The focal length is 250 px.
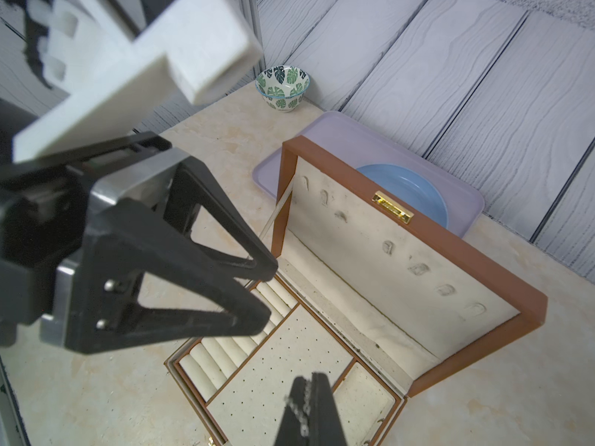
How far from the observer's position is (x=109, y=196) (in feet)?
0.287

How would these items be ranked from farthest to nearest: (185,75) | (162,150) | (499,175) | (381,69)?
(381,69) > (499,175) > (162,150) > (185,75)

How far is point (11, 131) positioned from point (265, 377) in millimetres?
269

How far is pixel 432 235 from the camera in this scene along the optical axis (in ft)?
0.590

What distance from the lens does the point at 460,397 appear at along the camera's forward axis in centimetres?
30.1

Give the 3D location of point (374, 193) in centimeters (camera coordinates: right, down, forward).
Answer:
(6.3, -2.1, 20.4)

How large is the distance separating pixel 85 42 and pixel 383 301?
10.51 inches

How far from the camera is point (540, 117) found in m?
0.360

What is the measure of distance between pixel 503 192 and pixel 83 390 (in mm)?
697

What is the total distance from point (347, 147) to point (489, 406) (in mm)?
452

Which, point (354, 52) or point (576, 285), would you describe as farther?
point (354, 52)

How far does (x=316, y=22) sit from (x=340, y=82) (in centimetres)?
11.4

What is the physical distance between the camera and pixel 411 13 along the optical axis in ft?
1.375

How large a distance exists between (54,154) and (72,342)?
0.065 m

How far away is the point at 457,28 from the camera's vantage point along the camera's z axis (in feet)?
1.277

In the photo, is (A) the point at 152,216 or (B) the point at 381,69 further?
(B) the point at 381,69

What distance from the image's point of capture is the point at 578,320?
0.338 metres

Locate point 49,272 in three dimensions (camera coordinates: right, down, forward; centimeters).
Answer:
(-8.1, 1.5, 8.4)

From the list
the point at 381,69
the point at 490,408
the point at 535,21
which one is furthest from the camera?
the point at 381,69

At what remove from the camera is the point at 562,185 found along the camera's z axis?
1.192 feet

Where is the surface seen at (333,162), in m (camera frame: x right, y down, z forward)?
(0.033, -0.050, 0.227)

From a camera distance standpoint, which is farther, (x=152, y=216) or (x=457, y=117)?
(x=457, y=117)

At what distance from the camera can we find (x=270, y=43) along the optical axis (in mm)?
645
